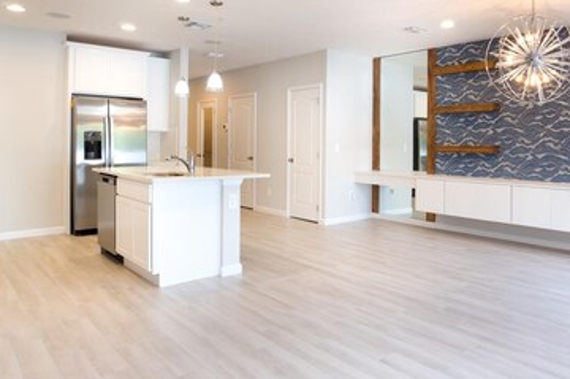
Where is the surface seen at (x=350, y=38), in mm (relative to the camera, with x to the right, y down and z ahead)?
(920, -2083, 6158)

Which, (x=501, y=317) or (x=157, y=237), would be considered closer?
(x=501, y=317)

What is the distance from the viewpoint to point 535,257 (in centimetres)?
503

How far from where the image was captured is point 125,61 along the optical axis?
6749 mm

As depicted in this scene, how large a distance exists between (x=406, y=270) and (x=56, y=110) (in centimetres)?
499

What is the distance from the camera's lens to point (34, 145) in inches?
252

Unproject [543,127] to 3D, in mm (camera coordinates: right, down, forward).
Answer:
(3293, -779, 5461)

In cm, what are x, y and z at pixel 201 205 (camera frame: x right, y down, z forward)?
(-75, 13, 449)

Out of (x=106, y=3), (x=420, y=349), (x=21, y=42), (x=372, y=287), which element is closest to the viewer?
(x=420, y=349)

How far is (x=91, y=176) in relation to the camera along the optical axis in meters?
6.43

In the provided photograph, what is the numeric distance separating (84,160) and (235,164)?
10.4ft

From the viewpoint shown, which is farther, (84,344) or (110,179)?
(110,179)

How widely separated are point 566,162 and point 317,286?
3.54 metres

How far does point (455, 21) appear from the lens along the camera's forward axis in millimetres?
5050

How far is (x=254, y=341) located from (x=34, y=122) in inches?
189

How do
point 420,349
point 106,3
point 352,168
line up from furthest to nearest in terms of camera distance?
point 352,168, point 106,3, point 420,349

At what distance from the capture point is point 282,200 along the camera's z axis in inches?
315

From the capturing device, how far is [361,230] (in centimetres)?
668

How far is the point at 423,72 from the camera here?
8.54 m

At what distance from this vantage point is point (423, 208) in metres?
6.52

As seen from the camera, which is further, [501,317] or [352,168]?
[352,168]

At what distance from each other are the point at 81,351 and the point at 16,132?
4.21 m

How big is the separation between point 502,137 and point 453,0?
239cm
